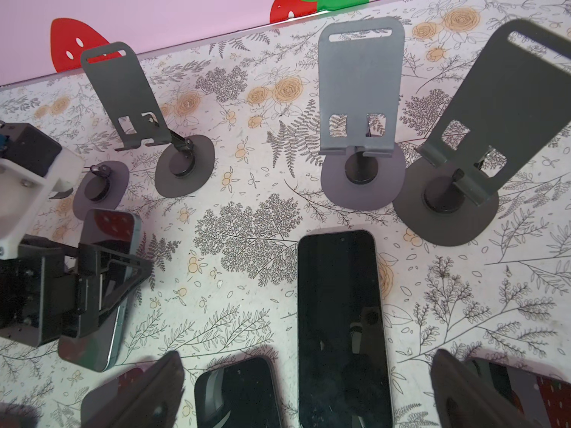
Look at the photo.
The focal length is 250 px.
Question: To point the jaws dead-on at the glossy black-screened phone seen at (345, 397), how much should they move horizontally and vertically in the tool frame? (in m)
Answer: Right 0.031 m, down 0.113 m.

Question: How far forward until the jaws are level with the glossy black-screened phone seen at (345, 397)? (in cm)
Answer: Around 5.4 cm.

